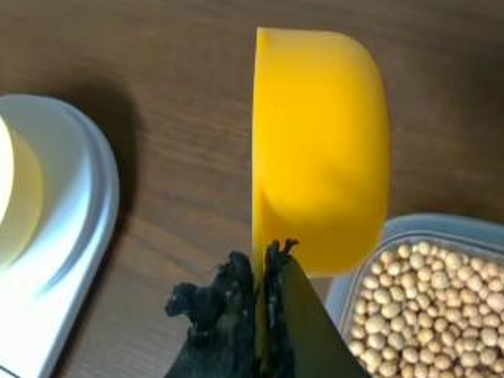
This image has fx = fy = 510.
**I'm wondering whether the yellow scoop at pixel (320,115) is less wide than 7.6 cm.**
yep

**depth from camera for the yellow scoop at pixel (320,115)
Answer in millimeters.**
113 mm

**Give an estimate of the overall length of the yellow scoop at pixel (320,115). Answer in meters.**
0.059 m

